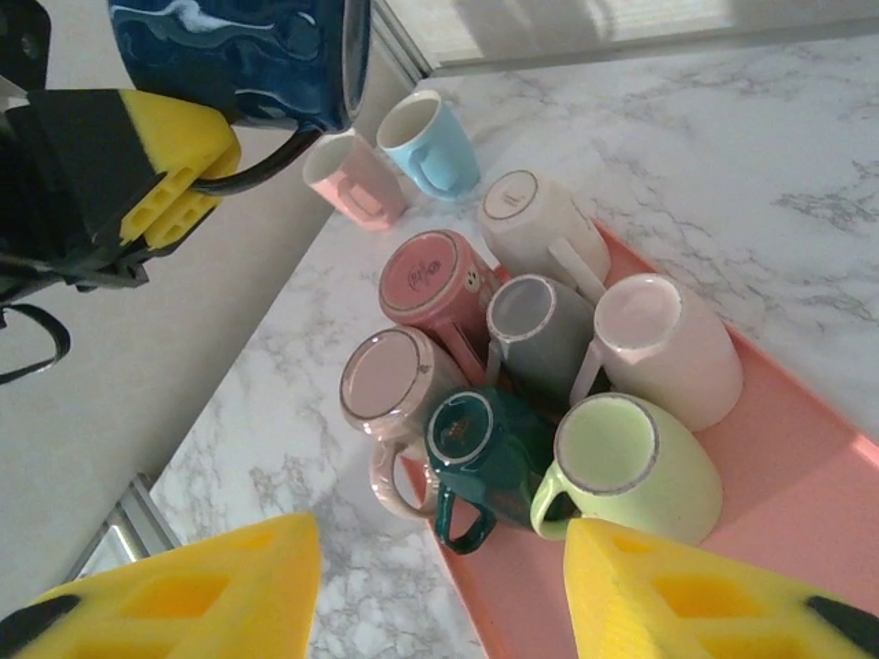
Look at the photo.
Closer to the gripper's fingertips: the dark green mug at pixel [489, 442] or the pink tray at pixel [798, 467]?
The dark green mug
Should the gripper move to the right or to the left in order to pull away from the yellow-green mug at pixel [629, 466]?
Left
Will the fingertips stop short of the yellow-green mug at pixel [629, 466] if the gripper is pushed forward 6.7 cm? Return a boolean.
True
